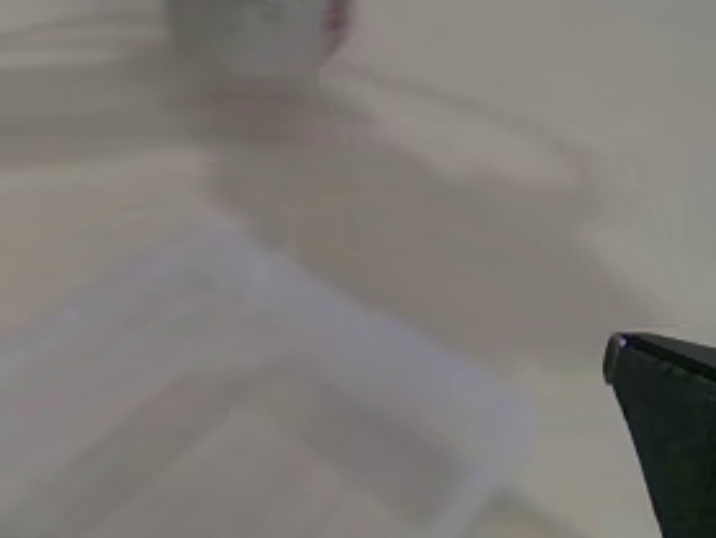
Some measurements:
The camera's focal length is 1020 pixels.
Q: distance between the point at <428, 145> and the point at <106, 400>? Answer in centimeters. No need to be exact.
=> Best guess: 18 cm.
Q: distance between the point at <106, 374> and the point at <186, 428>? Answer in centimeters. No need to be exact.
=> Best guess: 3 cm.
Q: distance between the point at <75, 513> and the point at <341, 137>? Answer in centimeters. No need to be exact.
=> Best guess: 20 cm.
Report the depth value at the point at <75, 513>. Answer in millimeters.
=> About 237 mm.
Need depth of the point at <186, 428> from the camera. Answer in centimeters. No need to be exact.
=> I'd estimate 26 cm.
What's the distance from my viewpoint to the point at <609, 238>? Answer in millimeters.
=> Depth: 373 mm.
